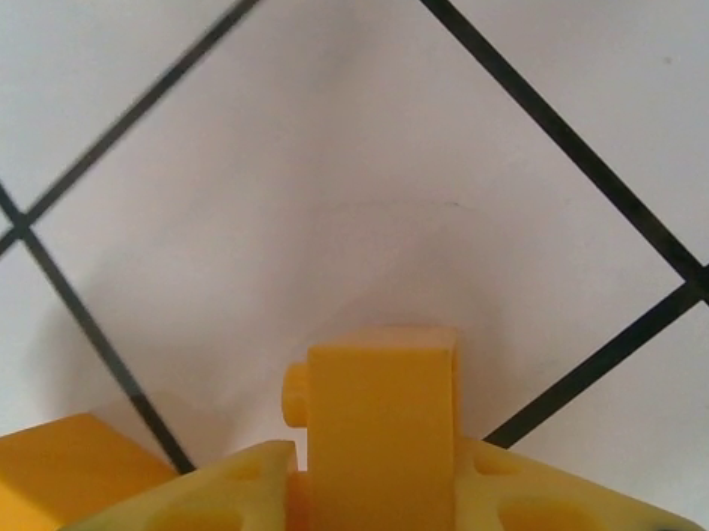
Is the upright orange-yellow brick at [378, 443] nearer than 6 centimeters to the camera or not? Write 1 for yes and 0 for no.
0
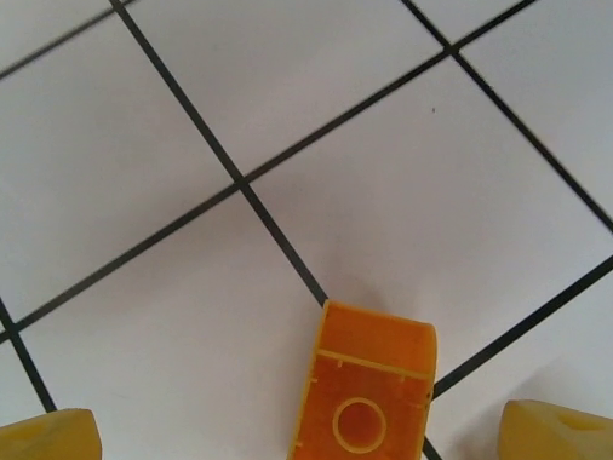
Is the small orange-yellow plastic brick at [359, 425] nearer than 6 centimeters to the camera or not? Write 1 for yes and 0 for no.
0
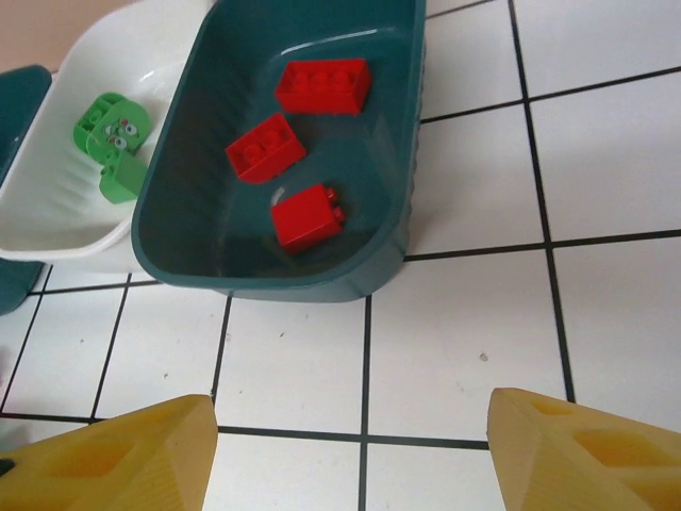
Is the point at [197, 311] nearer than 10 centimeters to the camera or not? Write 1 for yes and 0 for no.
0
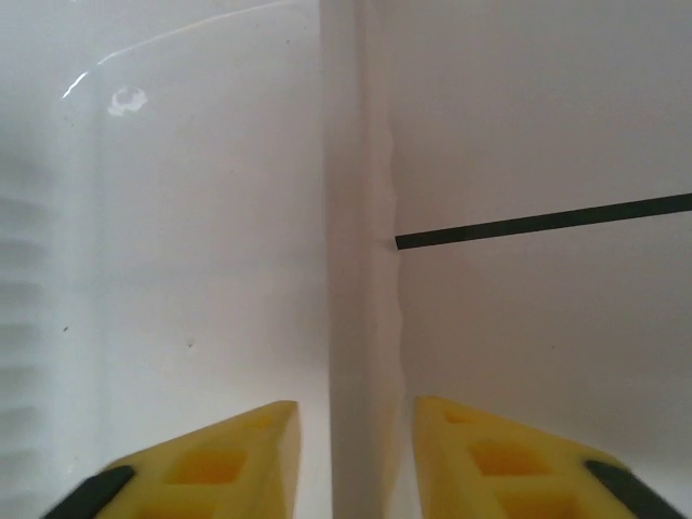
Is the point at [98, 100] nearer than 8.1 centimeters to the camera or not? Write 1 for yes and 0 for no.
0
